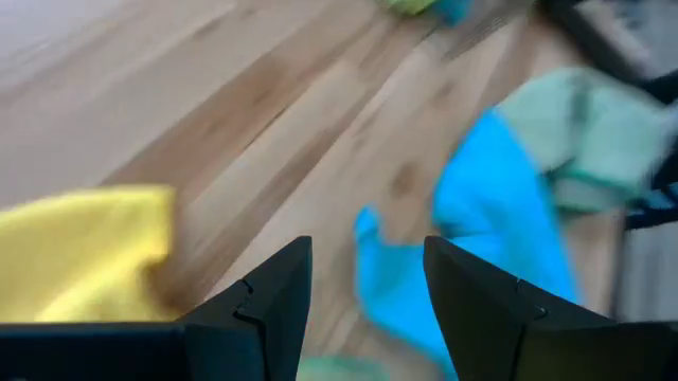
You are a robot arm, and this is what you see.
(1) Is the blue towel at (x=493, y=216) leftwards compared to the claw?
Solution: no
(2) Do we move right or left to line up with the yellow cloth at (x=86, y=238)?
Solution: left
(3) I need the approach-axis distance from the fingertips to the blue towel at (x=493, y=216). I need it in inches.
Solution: roughly 6 in
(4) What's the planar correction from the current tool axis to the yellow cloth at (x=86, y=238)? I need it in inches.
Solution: left by 6 in / down by 1 in
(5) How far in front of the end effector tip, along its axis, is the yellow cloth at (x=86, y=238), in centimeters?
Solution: roughly 6 cm
